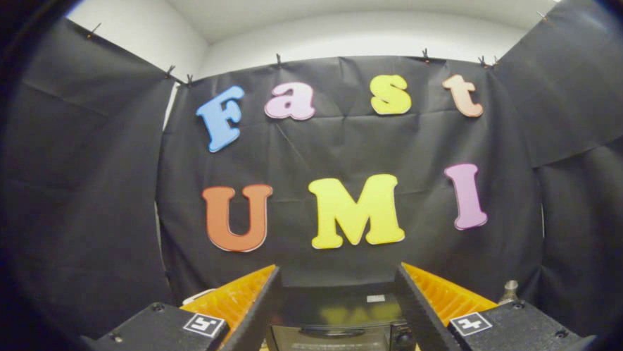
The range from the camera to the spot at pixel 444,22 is 133.5 centimetres.
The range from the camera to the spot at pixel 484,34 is 121.9 centimetres.
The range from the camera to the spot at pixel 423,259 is 70.9 centimetres.
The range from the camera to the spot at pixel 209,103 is 104.1 centimetres.
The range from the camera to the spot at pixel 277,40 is 163.4 centimetres.
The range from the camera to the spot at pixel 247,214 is 85.5 centimetres.
